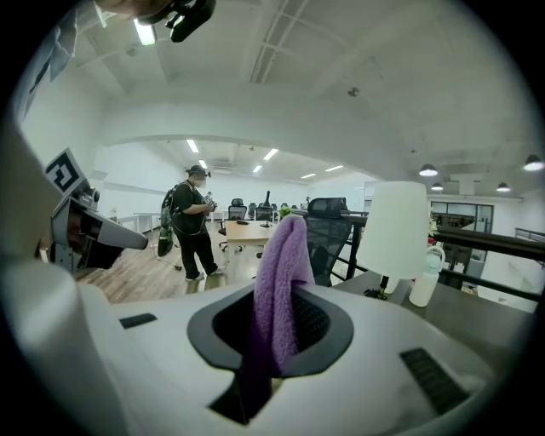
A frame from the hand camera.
deeper object, the point at column 185, row 242 vs the cloth near column 279, row 286: the point at column 185, row 242
the point at column 252, row 243 depth from viewpoint: 117 cm
true distance the point at column 163, row 161 to the cloth near column 279, row 286: 592 cm
the point at column 157, row 234 z distance from camera: 327 cm
